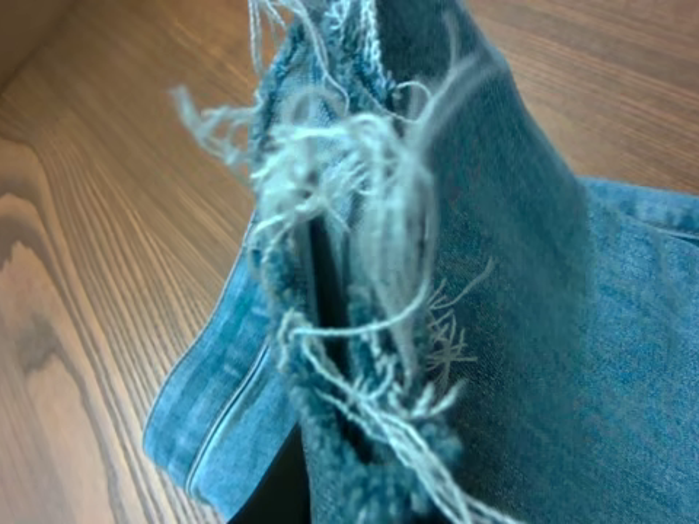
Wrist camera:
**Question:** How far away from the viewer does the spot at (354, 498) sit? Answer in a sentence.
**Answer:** The spot at (354, 498) is at a depth of 64 mm.

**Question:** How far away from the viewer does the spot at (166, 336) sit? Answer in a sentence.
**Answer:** The spot at (166, 336) is at a depth of 302 mm.

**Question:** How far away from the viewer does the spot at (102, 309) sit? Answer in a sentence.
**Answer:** The spot at (102, 309) is at a depth of 332 mm.

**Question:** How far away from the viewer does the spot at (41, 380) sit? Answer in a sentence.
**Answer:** The spot at (41, 380) is at a depth of 335 mm.

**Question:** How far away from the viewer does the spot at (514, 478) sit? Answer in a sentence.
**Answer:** The spot at (514, 478) is at a depth of 177 mm.

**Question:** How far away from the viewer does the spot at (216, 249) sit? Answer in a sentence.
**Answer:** The spot at (216, 249) is at a depth of 308 mm.

